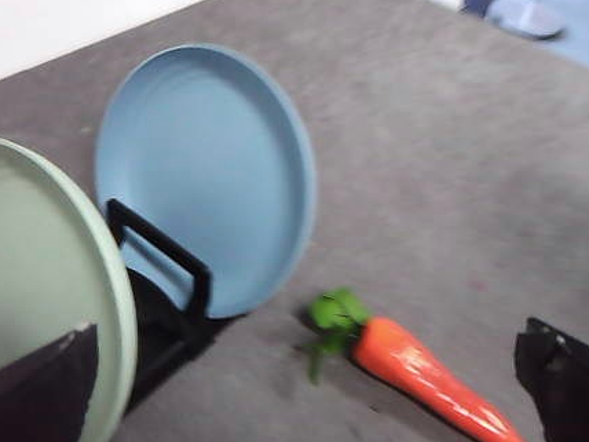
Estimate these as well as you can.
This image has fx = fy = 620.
Operator: What's the camera depth reading for the green plate at (7, 263)?
Robot: Roughly 40.7 cm.
Operator: Let me know the depth of the spot at pixel (32, 37).
Robot: Roughly 71.4 cm.
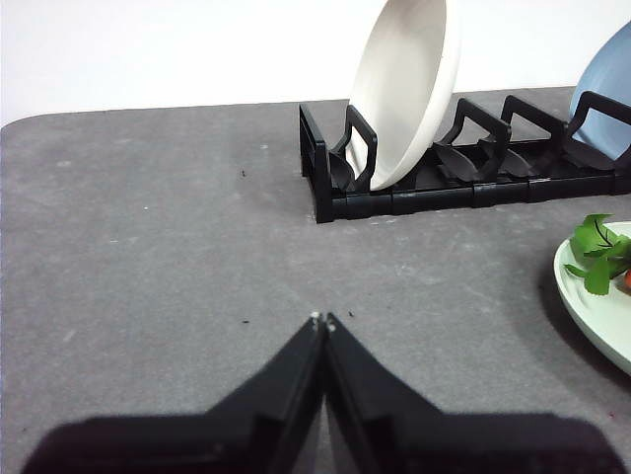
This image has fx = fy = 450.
Operator: What's the camera depth reading for the spot at pixel (387, 333)?
Robot: Roughly 29.8 cm.
Operator: Let me know the depth of the rack at (463, 182).
Robot: Roughly 45.4 cm.
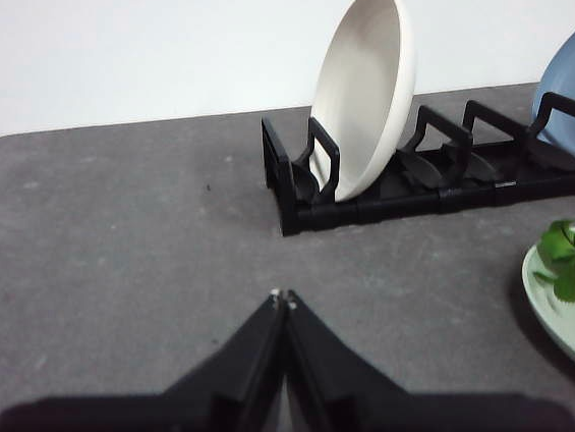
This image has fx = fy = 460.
Operator: What's the camera depth reading for the rack at (399, 197)?
Robot: Roughly 45.0 cm.
Operator: Let me know the depth of the spot at pixel (490, 174).
Robot: Roughly 47.7 cm.
